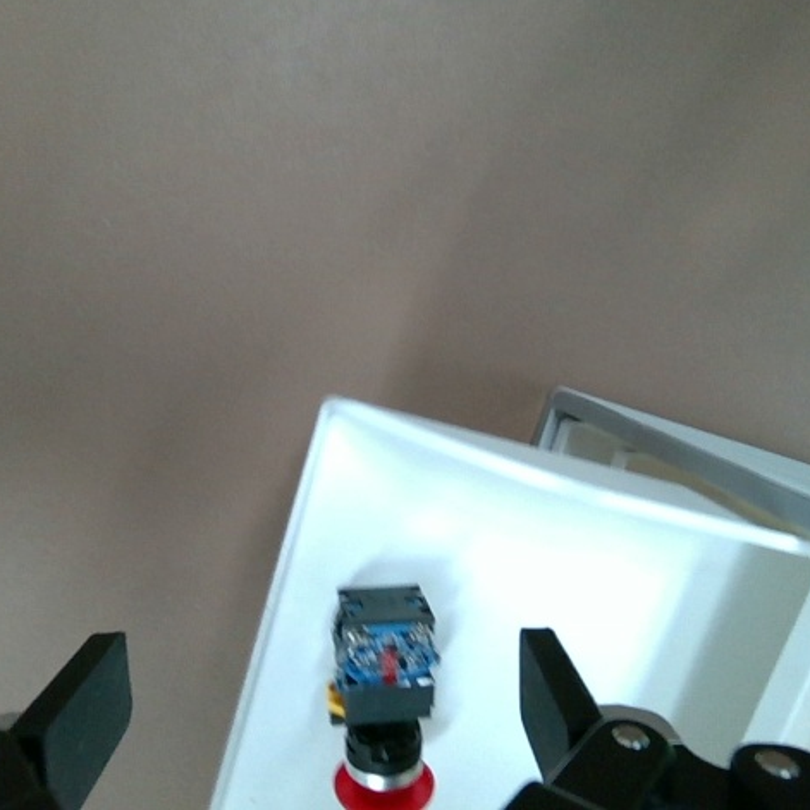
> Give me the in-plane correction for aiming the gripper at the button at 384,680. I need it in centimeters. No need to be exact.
2 centimeters to the right / 5 centimeters down.
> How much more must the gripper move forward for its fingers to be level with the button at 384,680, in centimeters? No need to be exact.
6 centimeters.
